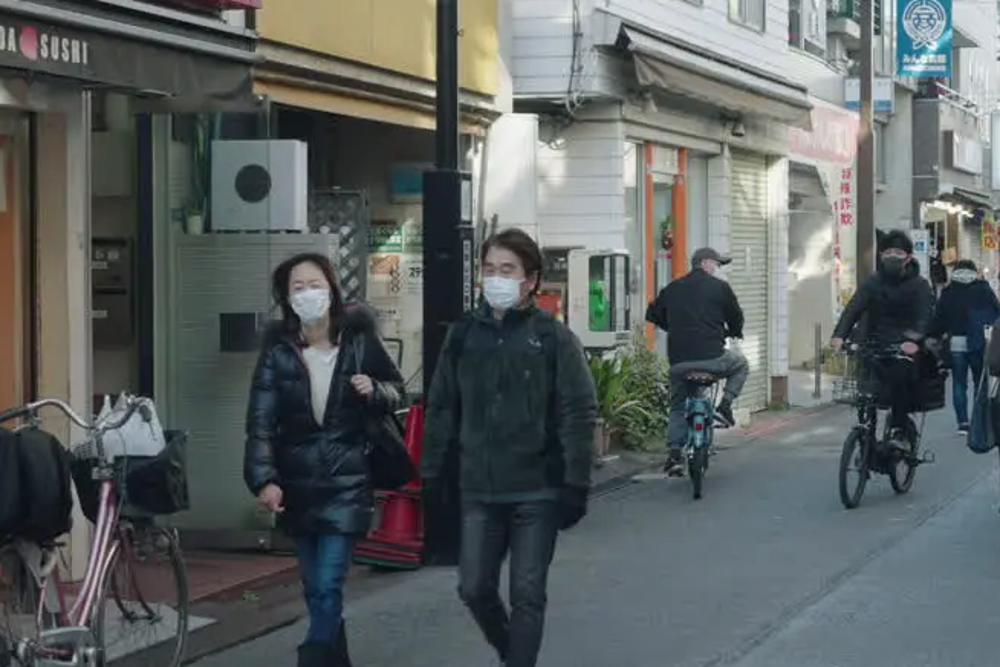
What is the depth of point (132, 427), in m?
7.316
